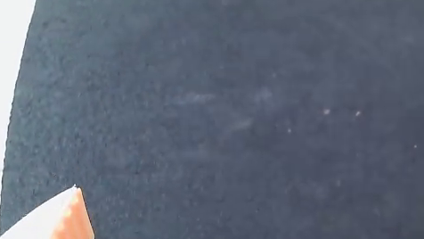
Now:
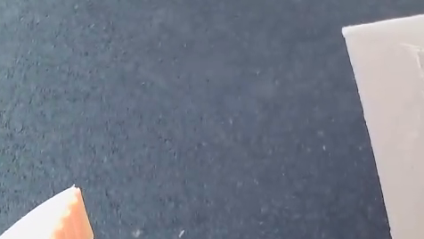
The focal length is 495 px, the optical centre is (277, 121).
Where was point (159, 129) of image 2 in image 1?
[342, 52]
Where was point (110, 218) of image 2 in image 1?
[307, 101]
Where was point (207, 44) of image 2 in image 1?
[370, 9]
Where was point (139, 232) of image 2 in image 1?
[328, 111]
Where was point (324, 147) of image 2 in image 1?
out of view
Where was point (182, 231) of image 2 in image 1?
[357, 112]
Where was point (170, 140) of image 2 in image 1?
[350, 59]
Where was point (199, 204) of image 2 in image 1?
[369, 97]
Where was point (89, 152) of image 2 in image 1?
[293, 61]
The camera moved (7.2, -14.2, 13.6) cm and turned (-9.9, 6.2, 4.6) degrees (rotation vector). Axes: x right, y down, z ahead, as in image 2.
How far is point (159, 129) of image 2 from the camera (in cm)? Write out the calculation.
Same point in image 1: (342, 52)
Lens distortion: small
With the camera's turn undone = (342, 52) rotated by (9.9, -6.2, -4.6) degrees = (280, -40)
Disparity in y = -40 - 129 = -169 px
Pixels from centre = -40 - 121 = -161 px
Depth = (focal length × move down - pixels from centre × move ahead) / disparity = (495 × (-14.2) - (-161) × 13.6) / (-169) = (-7029 - (-2189.6)) / (-169) = -4839.4 / (-169) = 28.6 cm
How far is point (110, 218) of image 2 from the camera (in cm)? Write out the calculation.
Same point in image 1: (307, 101)
Lens distortion: too large to triangulate
Depth ≈ 26.4 cm
